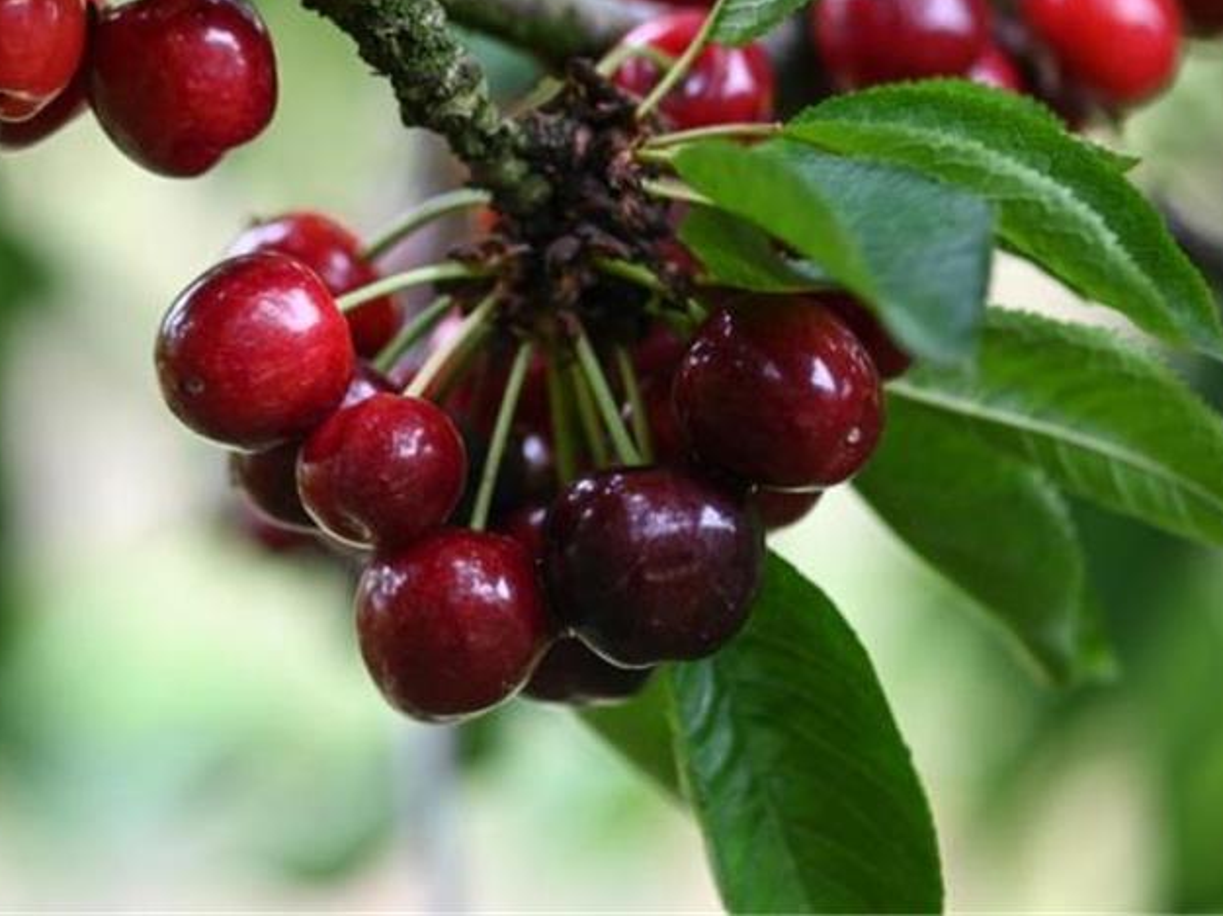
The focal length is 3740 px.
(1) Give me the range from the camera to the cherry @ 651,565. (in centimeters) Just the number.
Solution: 39.9
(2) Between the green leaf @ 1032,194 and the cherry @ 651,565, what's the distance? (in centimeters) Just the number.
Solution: 5.8
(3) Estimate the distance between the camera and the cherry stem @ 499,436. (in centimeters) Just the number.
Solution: 42.5
